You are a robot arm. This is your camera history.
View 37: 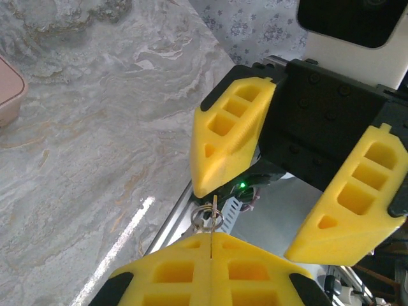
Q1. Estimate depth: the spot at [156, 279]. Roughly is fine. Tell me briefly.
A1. Approximately 7 centimeters.

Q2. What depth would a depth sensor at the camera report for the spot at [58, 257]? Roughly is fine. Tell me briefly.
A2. Maybe 31 centimeters.

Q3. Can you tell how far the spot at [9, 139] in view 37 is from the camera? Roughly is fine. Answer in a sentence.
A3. Its depth is about 30 centimeters.

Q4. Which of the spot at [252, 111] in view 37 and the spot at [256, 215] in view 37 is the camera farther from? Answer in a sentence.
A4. It would be the spot at [256, 215] in view 37.

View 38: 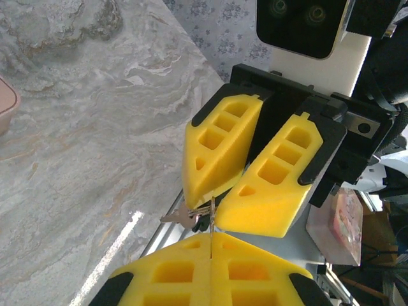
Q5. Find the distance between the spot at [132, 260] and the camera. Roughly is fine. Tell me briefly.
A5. Approximately 38 centimeters.

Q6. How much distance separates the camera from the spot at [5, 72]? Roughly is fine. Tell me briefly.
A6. Close to 33 centimeters.

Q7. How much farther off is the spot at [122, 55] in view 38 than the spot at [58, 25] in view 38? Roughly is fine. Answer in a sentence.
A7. That's about 7 centimeters.

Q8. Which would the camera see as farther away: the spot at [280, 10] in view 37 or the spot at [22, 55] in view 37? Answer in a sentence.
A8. I'd go with the spot at [280, 10] in view 37.

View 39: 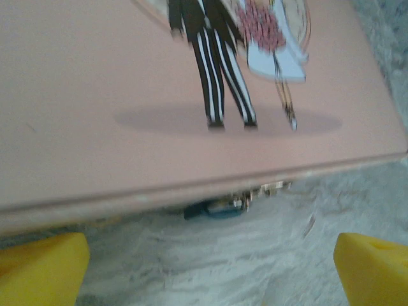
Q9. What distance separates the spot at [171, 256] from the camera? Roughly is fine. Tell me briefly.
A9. Looks like 14 centimeters.

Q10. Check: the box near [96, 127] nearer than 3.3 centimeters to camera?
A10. Nope

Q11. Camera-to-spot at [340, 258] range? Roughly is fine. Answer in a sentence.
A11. That's 9 centimeters.

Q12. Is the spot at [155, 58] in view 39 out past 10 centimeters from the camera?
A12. Nope

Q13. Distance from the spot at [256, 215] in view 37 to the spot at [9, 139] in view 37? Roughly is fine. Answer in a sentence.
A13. I'd say 47 centimeters.

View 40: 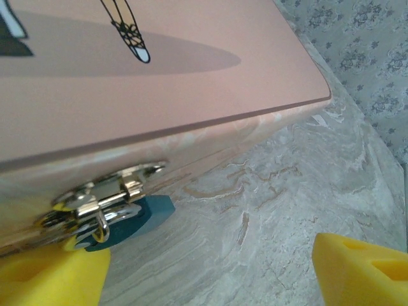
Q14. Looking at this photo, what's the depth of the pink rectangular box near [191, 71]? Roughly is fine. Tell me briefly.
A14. Approximately 6 centimeters.

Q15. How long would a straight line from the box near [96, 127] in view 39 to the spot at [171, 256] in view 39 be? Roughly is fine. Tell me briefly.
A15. Around 11 centimeters, point to point.

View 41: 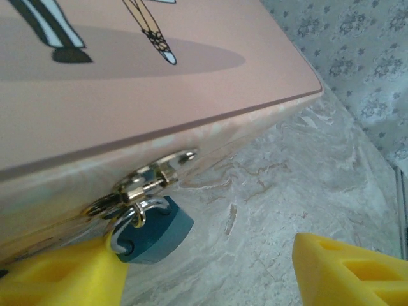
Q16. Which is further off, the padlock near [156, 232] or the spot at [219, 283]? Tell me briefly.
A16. Looks like the spot at [219, 283].

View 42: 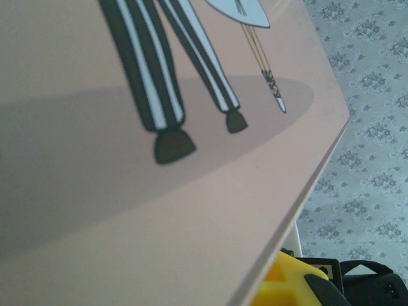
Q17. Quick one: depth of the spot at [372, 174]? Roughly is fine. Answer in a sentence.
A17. The depth is 58 centimeters.

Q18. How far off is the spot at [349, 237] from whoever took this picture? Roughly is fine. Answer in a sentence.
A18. The depth is 60 centimeters.

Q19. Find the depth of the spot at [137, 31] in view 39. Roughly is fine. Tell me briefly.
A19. About 7 centimeters.

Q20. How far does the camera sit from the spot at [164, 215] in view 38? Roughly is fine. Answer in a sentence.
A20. The depth is 44 centimeters.

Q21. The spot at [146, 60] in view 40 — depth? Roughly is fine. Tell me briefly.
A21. 5 centimeters, roughly.

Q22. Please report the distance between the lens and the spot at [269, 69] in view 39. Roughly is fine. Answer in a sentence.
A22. It's 10 centimeters away.

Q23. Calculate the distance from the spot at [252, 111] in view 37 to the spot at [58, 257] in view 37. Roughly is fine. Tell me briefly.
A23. Roughly 32 centimeters.

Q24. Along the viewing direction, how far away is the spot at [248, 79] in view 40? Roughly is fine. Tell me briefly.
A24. Approximately 8 centimeters.

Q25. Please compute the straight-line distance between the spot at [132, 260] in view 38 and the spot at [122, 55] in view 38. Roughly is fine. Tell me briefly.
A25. Just about 36 centimeters.

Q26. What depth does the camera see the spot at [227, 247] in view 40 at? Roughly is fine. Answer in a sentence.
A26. The camera is 15 centimeters from the spot at [227, 247] in view 40.

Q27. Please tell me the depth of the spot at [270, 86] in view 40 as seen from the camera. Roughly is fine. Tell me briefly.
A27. Depth: 8 centimeters.

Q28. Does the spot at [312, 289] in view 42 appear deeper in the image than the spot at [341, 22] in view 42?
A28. Nope

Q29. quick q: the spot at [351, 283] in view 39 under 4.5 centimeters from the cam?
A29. Nope

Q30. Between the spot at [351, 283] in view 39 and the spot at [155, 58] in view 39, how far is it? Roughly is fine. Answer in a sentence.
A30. It's about 10 centimeters.

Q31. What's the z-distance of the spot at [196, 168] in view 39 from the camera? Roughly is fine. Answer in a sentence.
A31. It's about 7 centimeters away.

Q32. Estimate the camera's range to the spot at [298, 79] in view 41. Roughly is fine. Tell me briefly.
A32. Approximately 12 centimeters.

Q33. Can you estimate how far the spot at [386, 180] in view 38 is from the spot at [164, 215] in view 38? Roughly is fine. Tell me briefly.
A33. About 38 centimeters apart.

